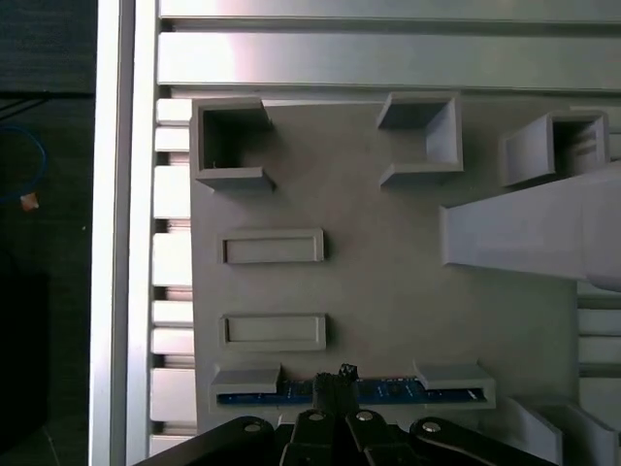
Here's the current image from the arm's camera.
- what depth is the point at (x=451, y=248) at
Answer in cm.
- 20.6 cm
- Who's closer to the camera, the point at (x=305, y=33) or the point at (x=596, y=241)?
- the point at (x=596, y=241)
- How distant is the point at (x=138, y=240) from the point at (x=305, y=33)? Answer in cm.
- 15.5 cm
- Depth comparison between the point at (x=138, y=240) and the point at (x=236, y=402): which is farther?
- the point at (x=138, y=240)
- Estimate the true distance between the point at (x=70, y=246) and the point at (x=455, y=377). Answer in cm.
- 114.2 cm
